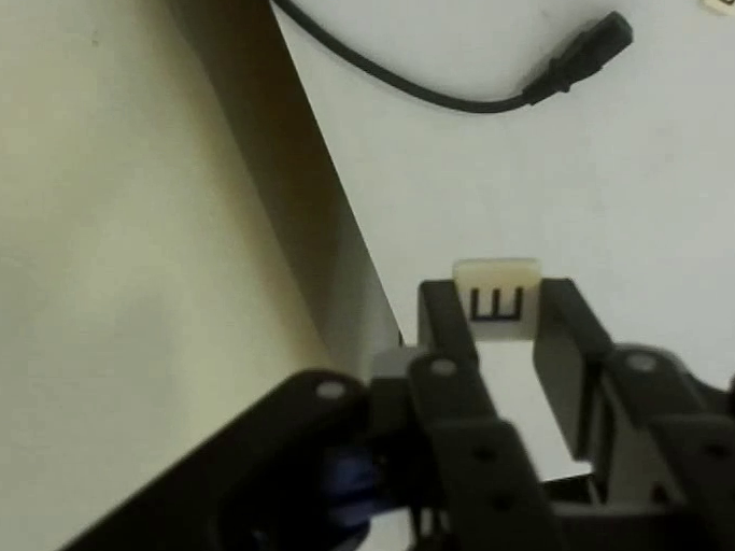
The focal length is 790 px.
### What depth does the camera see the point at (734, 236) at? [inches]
19

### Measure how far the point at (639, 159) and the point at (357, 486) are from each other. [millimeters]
376

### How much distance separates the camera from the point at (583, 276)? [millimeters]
499

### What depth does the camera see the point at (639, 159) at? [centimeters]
45

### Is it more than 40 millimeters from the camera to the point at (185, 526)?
yep

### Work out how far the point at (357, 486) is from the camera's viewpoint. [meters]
0.12

